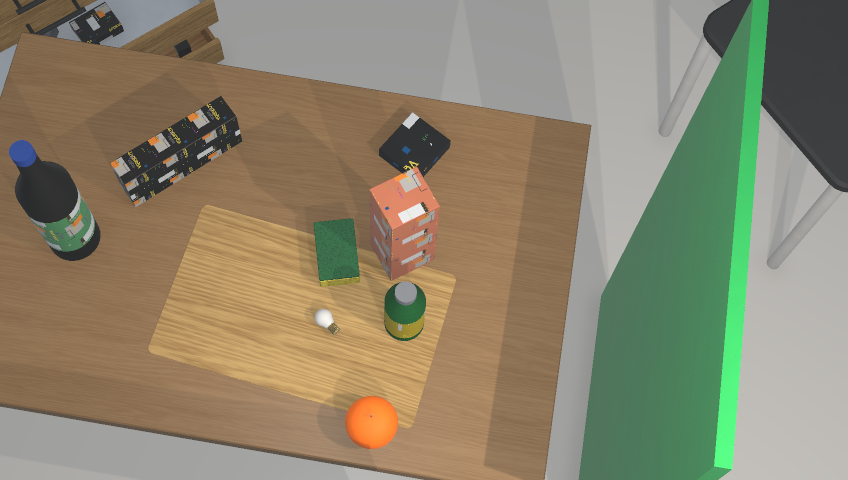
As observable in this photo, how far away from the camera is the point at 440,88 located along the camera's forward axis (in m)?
2.883

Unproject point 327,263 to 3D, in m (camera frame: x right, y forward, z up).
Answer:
(-0.140, 1.844, -0.034)

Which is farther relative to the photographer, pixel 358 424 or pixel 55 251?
pixel 55 251

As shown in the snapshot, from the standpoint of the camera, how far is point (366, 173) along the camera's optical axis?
193.4cm

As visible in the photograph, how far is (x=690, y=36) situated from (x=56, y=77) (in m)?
1.556

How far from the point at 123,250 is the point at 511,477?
2.155 ft

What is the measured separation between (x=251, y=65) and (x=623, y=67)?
85.1 cm

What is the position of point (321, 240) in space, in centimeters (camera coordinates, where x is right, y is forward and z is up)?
(-15.0, 185.6, -0.1)

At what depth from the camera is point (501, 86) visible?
2890 mm

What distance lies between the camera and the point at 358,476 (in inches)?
100.88

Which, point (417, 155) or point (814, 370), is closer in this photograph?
point (417, 155)

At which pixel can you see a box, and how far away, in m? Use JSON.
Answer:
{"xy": [414, 146], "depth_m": 1.924}

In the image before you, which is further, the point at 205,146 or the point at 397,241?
the point at 205,146

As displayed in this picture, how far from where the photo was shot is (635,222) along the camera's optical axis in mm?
2780

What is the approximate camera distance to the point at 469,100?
287.5cm

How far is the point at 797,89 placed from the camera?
2.389 m

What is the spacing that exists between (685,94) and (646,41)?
321mm

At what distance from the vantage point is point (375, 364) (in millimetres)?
1826
